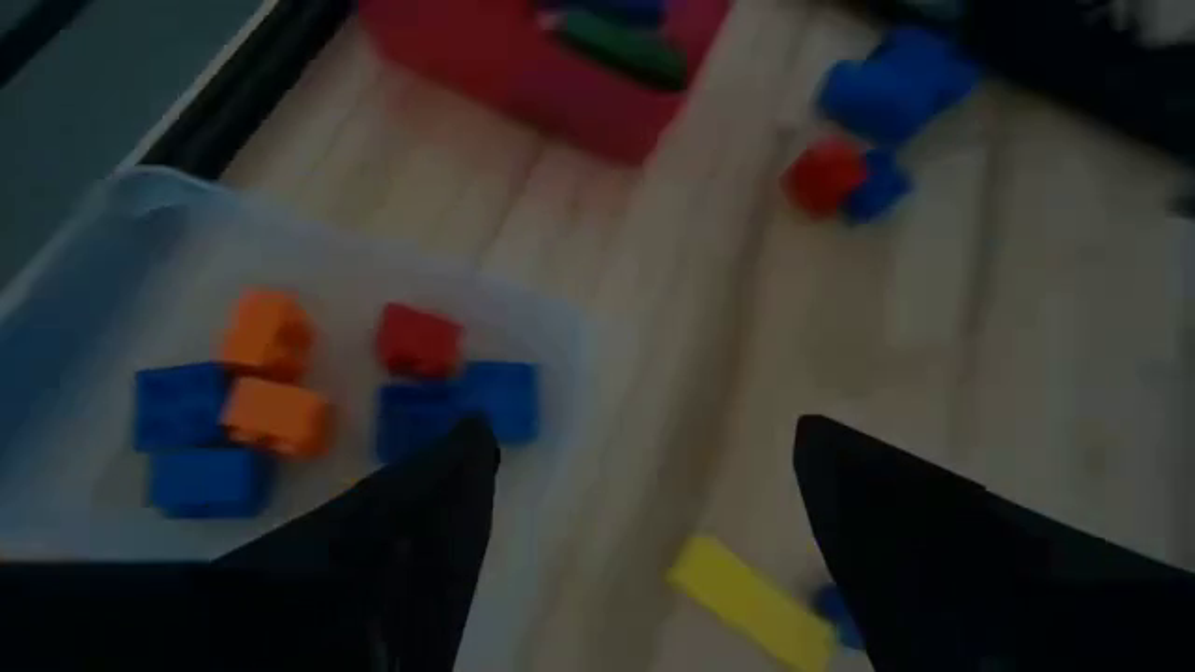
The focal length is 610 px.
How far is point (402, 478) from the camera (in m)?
0.08
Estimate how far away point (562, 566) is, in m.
0.26
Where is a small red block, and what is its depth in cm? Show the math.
Position in the image: (417, 344)
Opposite edges: (378, 337), (460, 344)
Size in pixels = √((460 - 378)² + (344 - 337)²) = 82 px
Actual size ≈ 3.3 cm
Distance = focal length × actual size / size in pixels = 610 × 3.3 / 82 = 24.5 cm
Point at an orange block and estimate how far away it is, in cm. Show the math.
Position in the image: (275, 419)
Opposite edges: (270, 448), (285, 385)
Size in pixels = √((285 - 270)² + (448 - 385)²) = 65 px
Actual size ≈ 2.5 cm
Distance = focal length × actual size / size in pixels = 610 × 2.5 / 65 = 23.5 cm
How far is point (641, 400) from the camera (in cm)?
28.9
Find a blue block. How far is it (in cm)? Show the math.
Position in the image: (180, 392)
Opposite edges: (135, 407), (221, 407)
Size in pixels = 221 - 135 = 86 px
Actual size ≈ 3.1 cm
Distance = focal length × actual size / size in pixels = 610 × 3.1 / 86 = 22.0 cm
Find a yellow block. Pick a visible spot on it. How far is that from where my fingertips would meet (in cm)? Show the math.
Where the fingertips would meet: pixel (657, 446), depth ≈ 11.0 cm
Yellow block: pixel (712, 575), depth ≈ 25.4 cm
Ahead = object depth - fingertip depth = 25.4 - 11.0 = 14.4 cm
Right of the fingertips ≈ 3.6 cm
Down from the fingertips ≈ 8.0 cm
Total distance = √(ahead² + right² + down²) = √(14.4² + 3.6² + 8.0²) = 16.9 cm
